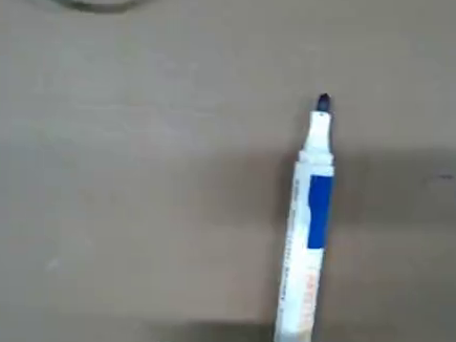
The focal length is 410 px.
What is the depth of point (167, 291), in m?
0.17
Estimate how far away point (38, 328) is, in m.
0.18
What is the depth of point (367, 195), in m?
0.17
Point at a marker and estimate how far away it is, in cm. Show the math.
Location: (300, 276)
Edge pixels: (283, 259), (323, 263)
Span in the image = sqrt((323 - 283)^2 + (263 - 259)^2) = 40 px
True span ≈ 1.6 cm
Distance from the camera = focal length * true span / span in the image = 410 * 1.6 / 40 = 16.4 cm
